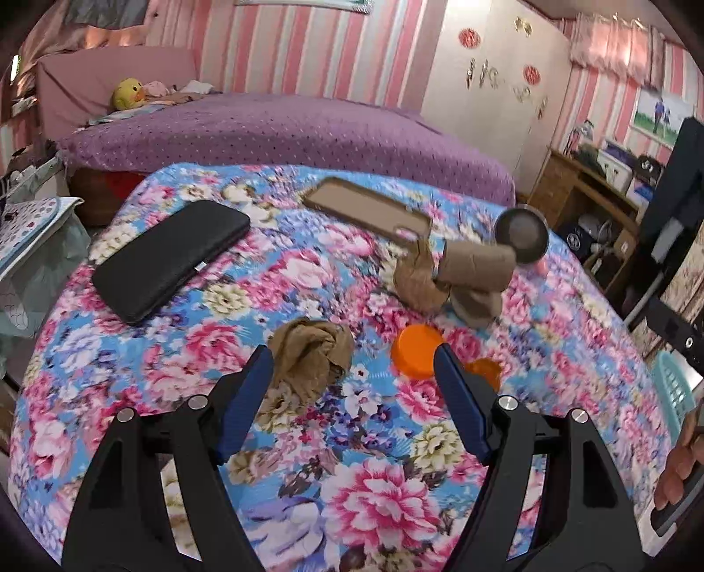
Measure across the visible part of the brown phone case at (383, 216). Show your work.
True size ≈ 15.0 cm
Opposite edges: (313, 186), (428, 236)
Size in the image = sqrt((428 - 313)^2 + (236 - 186)^2) = 125 px
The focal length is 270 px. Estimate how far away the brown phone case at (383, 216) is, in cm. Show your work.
Distance from the camera = focal length * true size / size in the image = 270 * 15.0 / 125 = 32.4 cm
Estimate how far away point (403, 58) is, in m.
1.993
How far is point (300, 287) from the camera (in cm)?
20.6
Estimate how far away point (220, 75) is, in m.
1.876
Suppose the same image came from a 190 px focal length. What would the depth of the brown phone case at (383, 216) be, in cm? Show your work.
Distance from the camera = focal length * true size / size in the image = 190 * 15.0 / 125 = 22.8 cm
